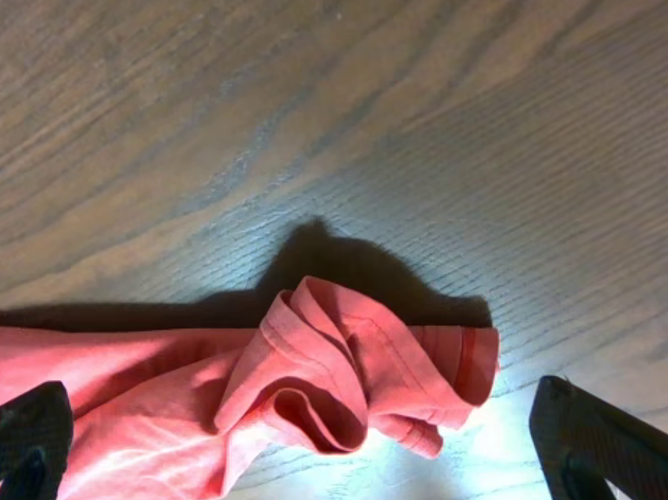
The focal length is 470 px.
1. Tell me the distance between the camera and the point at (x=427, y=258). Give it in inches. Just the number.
9.9
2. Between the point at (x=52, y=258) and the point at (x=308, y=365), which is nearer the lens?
point at (x=308, y=365)
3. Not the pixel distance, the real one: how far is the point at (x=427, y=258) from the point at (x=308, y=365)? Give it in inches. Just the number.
3.4
